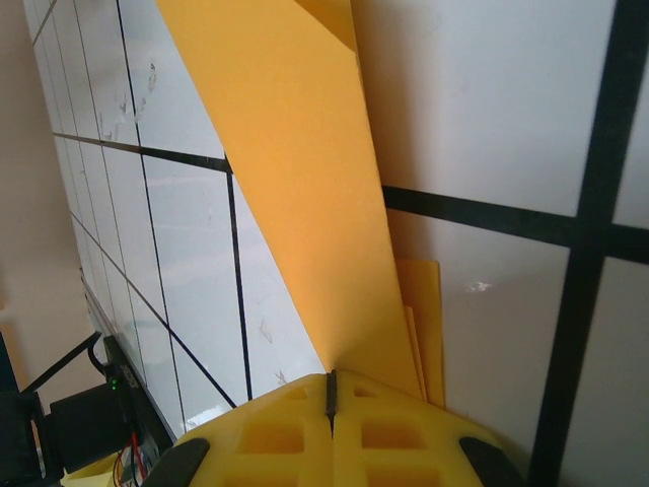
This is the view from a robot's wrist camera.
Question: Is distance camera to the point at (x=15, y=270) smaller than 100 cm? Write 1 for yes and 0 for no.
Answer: 1

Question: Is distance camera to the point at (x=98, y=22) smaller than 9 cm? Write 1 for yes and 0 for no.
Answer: 0

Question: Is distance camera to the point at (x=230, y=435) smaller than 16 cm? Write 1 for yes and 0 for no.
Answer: 1

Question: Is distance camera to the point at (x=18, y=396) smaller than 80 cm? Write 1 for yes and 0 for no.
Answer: 1

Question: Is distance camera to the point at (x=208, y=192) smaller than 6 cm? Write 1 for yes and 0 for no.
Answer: 0

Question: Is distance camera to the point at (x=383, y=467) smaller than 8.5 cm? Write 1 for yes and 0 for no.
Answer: 1

